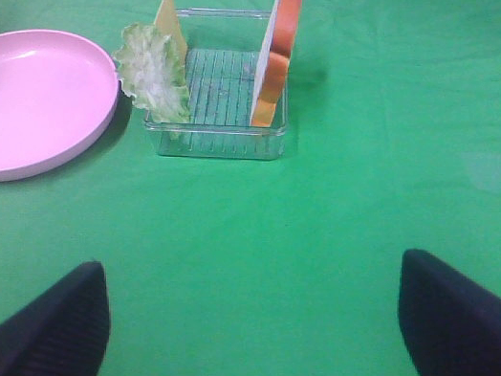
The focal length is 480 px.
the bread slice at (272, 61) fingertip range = 32.0 centimeters
